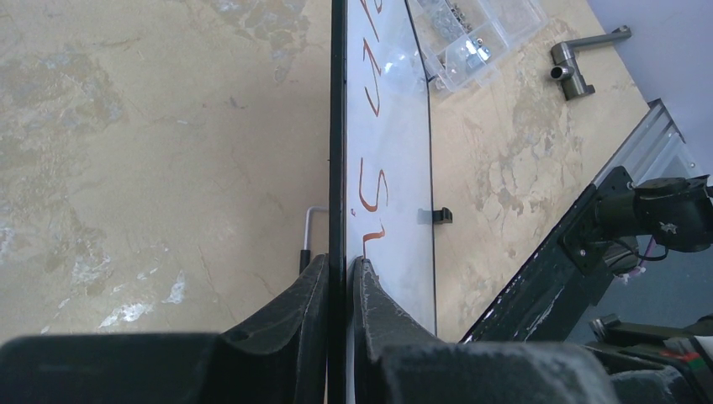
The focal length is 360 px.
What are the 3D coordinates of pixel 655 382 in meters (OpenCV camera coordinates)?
(0.135, 0.081, 0.164)

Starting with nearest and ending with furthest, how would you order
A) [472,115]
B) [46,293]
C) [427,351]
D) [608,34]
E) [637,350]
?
[427,351] < [637,350] < [46,293] < [472,115] < [608,34]

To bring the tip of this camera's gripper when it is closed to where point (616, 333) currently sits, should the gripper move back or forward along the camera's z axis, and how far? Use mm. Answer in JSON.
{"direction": "forward", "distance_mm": 77}

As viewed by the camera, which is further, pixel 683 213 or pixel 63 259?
pixel 683 213

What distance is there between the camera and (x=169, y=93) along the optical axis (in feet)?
1.13

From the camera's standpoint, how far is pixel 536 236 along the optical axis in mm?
506

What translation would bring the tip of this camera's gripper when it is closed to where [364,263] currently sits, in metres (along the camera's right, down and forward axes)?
(0.009, -0.003, -0.018)

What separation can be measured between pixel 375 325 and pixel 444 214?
357 millimetres

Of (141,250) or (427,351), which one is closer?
(427,351)

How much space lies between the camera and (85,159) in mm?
310

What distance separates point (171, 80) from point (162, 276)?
0.612ft

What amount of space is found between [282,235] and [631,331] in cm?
29.0

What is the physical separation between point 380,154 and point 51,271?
29.1 cm

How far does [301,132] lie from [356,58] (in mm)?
234

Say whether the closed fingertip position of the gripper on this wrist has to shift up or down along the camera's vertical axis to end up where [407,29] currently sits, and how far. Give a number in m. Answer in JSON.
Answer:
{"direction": "up", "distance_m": 0.165}

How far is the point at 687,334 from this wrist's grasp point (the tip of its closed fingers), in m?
0.19

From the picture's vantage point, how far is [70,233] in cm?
29.8

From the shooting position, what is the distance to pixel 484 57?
1.610ft

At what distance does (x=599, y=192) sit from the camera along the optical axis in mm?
561

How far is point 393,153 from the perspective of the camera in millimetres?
224

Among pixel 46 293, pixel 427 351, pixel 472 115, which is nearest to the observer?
pixel 427 351

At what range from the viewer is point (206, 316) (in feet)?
1.08

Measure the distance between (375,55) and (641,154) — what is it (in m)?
0.65

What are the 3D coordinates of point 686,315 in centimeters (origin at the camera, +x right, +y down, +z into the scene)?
(55.2, 18.7, 60.7)

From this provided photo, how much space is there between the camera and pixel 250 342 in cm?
6.6

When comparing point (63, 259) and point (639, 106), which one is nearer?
point (63, 259)

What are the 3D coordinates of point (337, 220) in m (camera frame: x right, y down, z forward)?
(-0.009, 0.006, 0.137)
